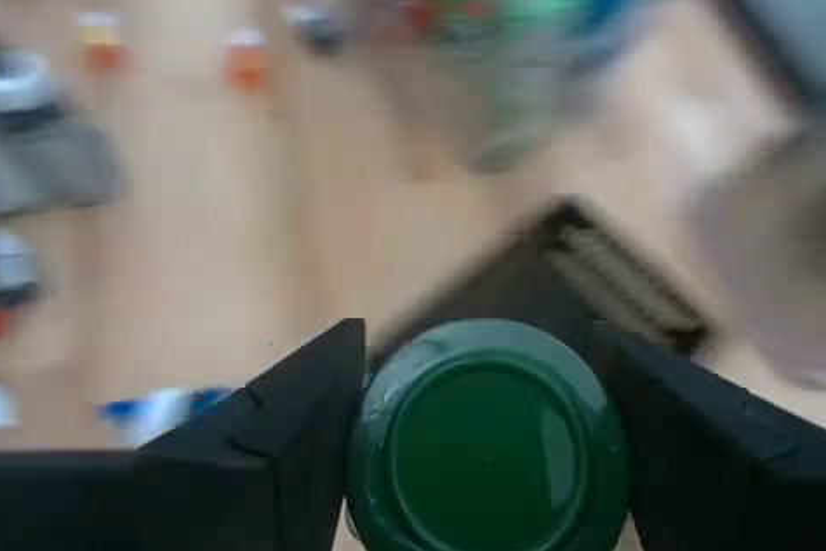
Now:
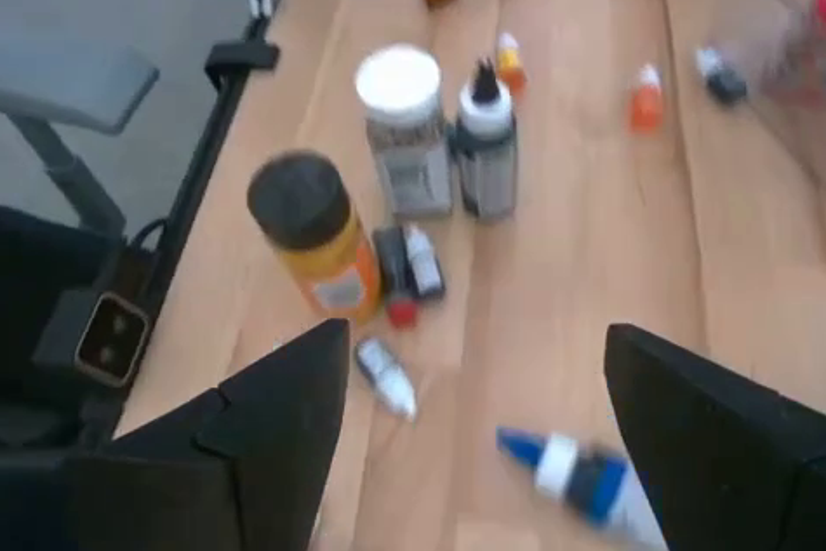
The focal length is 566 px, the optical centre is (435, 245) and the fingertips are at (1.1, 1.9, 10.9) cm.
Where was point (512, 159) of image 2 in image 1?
[83, 136]
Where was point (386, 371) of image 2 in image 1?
out of view
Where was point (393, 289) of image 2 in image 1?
out of view
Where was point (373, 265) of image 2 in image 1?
out of view
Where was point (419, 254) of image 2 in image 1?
out of view
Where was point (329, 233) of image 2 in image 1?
out of view
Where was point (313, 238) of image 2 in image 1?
out of view
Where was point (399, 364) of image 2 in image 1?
out of view
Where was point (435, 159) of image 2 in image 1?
out of view
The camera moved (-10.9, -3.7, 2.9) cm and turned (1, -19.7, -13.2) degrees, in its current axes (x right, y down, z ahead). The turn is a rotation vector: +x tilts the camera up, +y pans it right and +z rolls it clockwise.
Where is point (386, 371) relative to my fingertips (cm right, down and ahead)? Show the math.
Match in image 1: out of view, so can't triangulate
Estimated depth ≈ 30.7 cm
Right of the camera = (x - centre x) * depth / focal length = (386 - 435) * 30.7 / 566 = -2.7 cm
Down from the camera = (y - centre y) * depth / focal length = (371 - 245) * 30.7 / 566 = 6.8 cm
Offset = (right, down, depth) - fingertips = (-2.7, 6.8, 30.7) - (1.1, 1.9, 10.9) = (-3.8, 4.9, 19.8) cm
Between the fingers? no
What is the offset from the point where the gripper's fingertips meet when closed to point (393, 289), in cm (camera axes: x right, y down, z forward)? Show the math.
Match in image 1: out of view, so can't triangulate
Estimated depth ≈ 33.3 cm
Right of the camera = (x - centre x) * depth / focal length = (393 - 435) * 33.3 / 566 = -2.5 cm
Down from the camera = (y - centre y) * depth / focal length = (289 - 245) * 33.3 / 566 = 2.6 cm
Offset = (right, down, depth) - fingertips = (-2.5, 2.6, 33.3) - (1.1, 1.9, 10.9) = (-3.6, 0.7, 22.4) cm
Between the fingers? no
